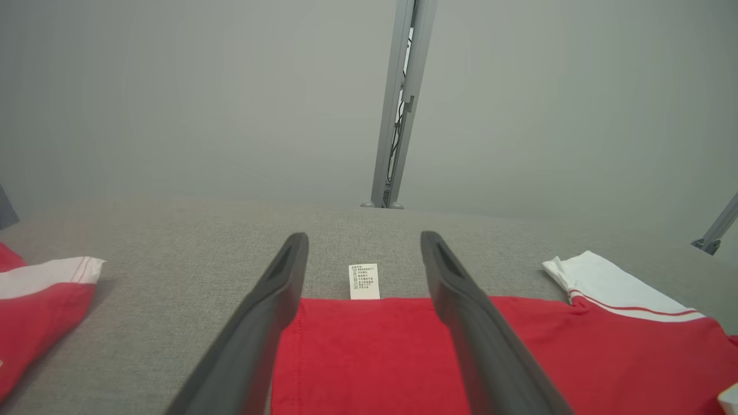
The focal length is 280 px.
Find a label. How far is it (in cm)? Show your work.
Position in the image: (364, 280)
Edge pixels: (362, 264), (365, 299)
Apparent span = √((365 − 362)² + (299 − 264)²) = 35 px
Physical span ≈ 2.9 cm
Distance = focal length × physical span / apparent span = 280 × 2.9 / 35 = 23.2 cm
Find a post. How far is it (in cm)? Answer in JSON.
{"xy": [398, 115], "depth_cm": 63.6}
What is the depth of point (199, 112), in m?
0.60
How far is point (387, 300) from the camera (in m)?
0.23
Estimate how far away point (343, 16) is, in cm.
52.5
